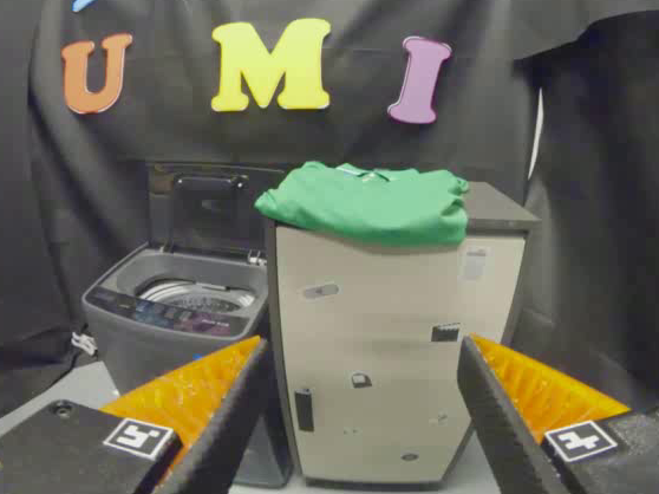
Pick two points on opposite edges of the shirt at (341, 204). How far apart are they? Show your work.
True span ~ 29.0 cm
Edge pixels: (257, 200), (468, 212)
Apparent span = sqrt((468 - 257)**2 + (212 - 200)**2) = 211 px
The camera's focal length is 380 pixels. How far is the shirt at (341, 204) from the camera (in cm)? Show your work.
Distance = focal length * true span / apparent span = 380 * 29.0 / 211 = 52.2 cm
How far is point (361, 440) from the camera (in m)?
0.61
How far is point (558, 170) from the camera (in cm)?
94.7
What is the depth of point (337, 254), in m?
0.51
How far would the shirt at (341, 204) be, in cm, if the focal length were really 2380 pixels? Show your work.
Distance = focal length * true span / apparent span = 2380 * 29.0 / 211 = 327.1 cm
